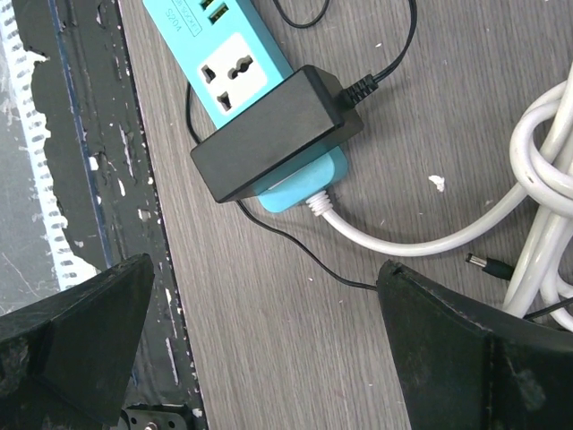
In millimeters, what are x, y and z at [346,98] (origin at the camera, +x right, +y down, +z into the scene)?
(28, -54, 181)

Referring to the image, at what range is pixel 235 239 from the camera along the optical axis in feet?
0.873

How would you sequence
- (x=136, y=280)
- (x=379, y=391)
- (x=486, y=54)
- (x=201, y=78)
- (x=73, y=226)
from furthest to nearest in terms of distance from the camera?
1. (x=73, y=226)
2. (x=379, y=391)
3. (x=201, y=78)
4. (x=486, y=54)
5. (x=136, y=280)

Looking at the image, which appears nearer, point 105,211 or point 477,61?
point 477,61

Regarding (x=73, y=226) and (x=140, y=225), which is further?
(x=73, y=226)

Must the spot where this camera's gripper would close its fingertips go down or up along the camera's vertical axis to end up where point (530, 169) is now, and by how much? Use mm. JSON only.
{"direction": "up", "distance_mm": 38}

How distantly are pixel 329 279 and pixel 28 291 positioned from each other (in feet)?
0.957

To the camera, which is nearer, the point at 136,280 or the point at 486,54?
the point at 136,280

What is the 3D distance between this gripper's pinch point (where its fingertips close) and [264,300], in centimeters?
12.2

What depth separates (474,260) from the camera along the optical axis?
209 mm

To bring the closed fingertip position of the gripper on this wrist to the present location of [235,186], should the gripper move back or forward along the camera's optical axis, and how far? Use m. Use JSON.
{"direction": "forward", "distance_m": 0.027}

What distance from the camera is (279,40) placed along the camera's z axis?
237 mm

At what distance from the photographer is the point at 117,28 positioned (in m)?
0.278

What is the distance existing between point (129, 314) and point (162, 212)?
0.560 ft

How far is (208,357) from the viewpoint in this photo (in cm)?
28.8

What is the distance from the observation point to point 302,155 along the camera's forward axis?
6.78 inches

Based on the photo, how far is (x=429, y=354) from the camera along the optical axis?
104mm

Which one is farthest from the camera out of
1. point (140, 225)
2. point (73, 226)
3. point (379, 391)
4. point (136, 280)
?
point (73, 226)

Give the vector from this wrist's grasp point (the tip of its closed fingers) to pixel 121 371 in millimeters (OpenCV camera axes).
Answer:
(-42, 29, -31)

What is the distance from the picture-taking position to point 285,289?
25.7cm

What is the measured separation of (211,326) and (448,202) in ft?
0.600

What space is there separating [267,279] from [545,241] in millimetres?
159

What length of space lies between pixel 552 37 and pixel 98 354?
23.3cm

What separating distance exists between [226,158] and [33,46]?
9.87 inches

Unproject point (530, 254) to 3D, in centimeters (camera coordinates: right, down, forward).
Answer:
(10.9, 1.8, 17.6)

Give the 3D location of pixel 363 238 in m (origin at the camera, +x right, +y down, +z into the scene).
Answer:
(0.043, 0.014, 0.223)

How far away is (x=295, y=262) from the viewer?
25.2 centimetres
